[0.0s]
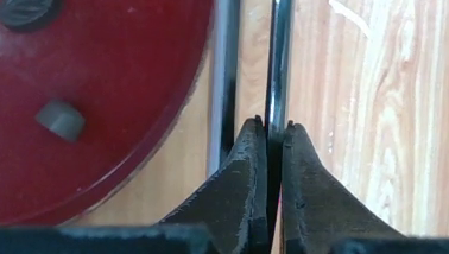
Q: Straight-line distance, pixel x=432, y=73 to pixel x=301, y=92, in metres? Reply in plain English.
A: Measured point to point, pixel x=432, y=73 and pixel x=301, y=92 are 0.084 meters apart.
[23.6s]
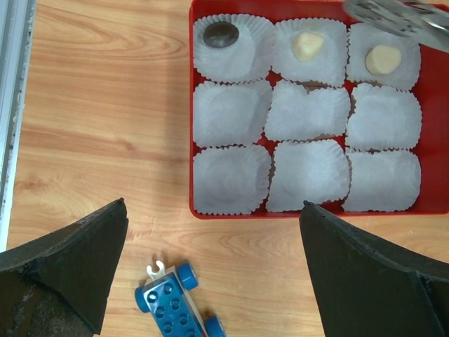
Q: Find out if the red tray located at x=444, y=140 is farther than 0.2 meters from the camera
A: yep
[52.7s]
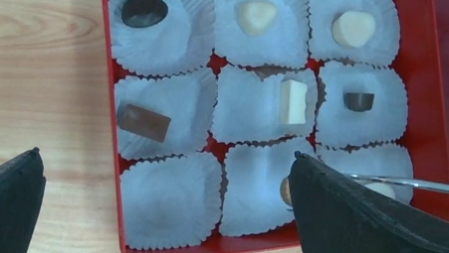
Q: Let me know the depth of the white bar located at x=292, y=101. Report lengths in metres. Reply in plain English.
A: From where the picture was taken, the white bar located at x=292, y=101 is about 0.353 meters away.
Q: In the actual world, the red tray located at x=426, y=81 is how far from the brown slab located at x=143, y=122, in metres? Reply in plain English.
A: The straight-line distance between the red tray located at x=426, y=81 and the brown slab located at x=143, y=122 is 0.227 meters.
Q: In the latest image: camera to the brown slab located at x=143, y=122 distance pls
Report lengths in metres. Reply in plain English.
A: The brown slab located at x=143, y=122 sits 0.330 meters from the camera.
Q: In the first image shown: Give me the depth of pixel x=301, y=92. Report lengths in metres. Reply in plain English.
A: The scene depth at pixel x=301, y=92 is 0.311 meters.
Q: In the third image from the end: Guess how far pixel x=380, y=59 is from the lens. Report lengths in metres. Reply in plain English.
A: Measured from the camera, pixel x=380, y=59 is 0.309 meters away.
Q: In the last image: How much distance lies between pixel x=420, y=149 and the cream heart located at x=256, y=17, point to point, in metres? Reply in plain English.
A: As the crow flies, pixel x=420, y=149 to the cream heart located at x=256, y=17 is 0.172 meters.
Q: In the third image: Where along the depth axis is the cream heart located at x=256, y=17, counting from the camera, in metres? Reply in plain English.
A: From the look of it, the cream heart located at x=256, y=17 is 0.352 meters from the camera.
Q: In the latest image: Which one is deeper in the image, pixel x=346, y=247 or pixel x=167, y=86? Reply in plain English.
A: Out of pixel x=167, y=86 and pixel x=346, y=247, the one further from the camera is pixel x=167, y=86.
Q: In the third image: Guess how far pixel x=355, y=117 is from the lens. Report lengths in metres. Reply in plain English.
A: Pixel x=355, y=117 is at a depth of 0.381 meters.
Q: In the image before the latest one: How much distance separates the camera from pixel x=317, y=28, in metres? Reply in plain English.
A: From the lens, pixel x=317, y=28 is about 0.322 meters away.
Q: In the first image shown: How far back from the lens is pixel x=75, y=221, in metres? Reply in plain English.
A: The range from the camera to pixel x=75, y=221 is 0.297 meters.
